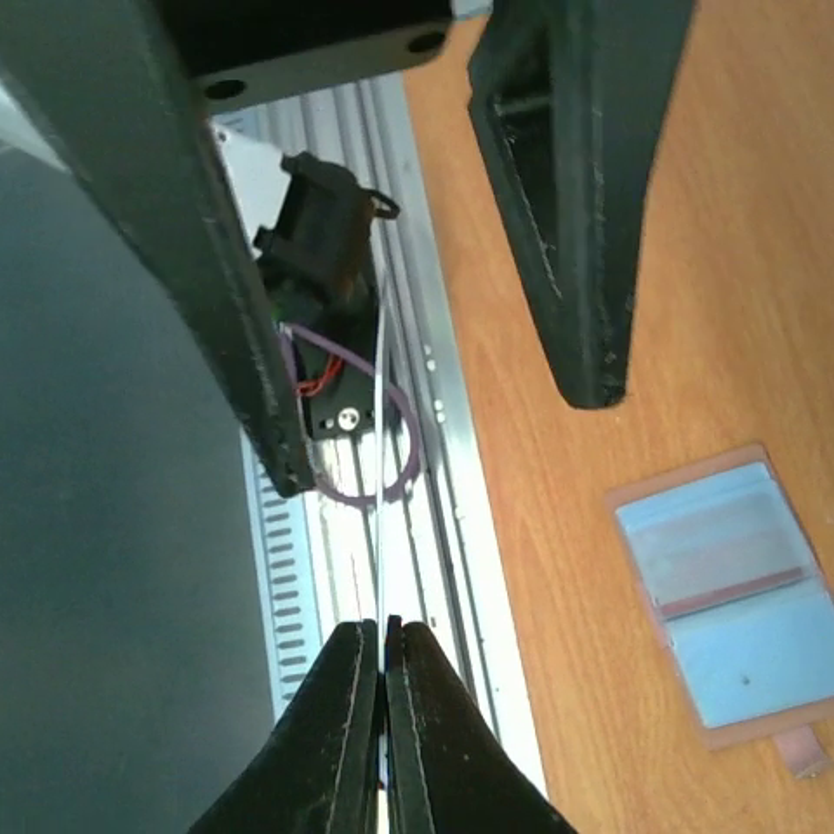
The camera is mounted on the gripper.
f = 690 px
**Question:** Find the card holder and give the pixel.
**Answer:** 737,600

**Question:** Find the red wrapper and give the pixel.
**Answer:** no red wrapper visible

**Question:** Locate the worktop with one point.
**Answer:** 765,261

